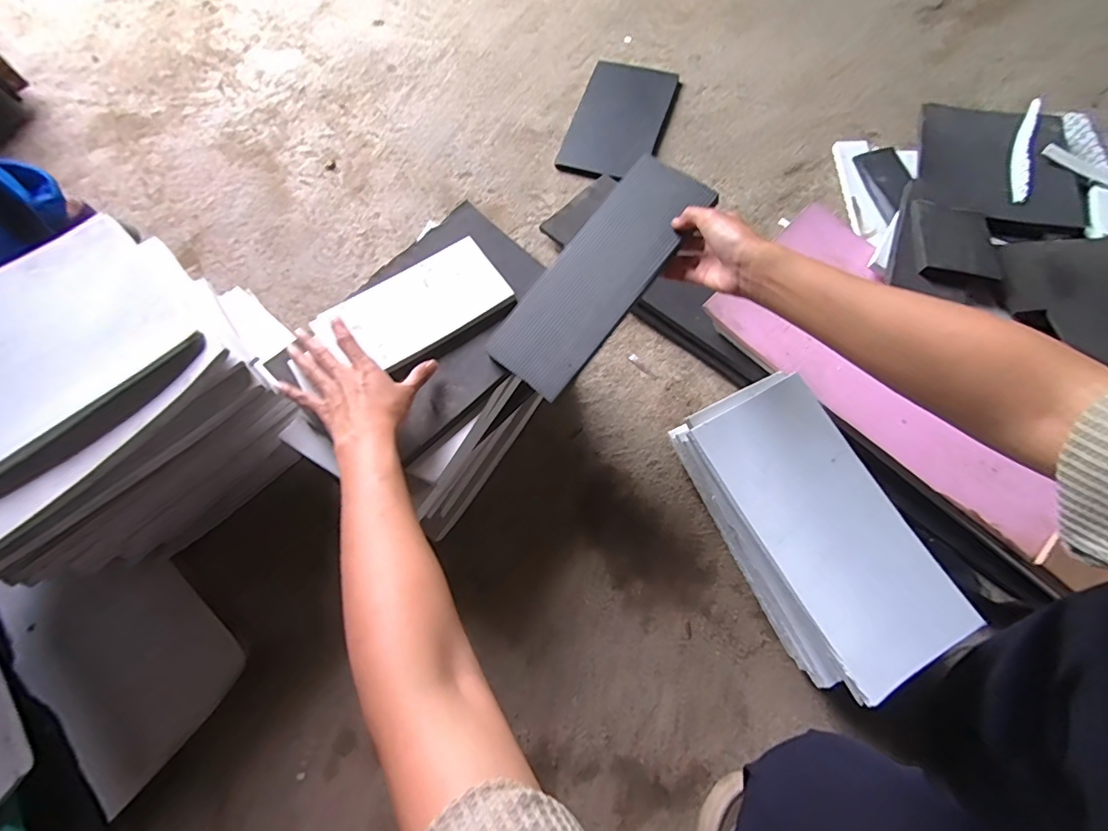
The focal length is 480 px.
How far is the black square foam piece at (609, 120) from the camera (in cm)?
83.5
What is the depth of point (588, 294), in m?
0.48
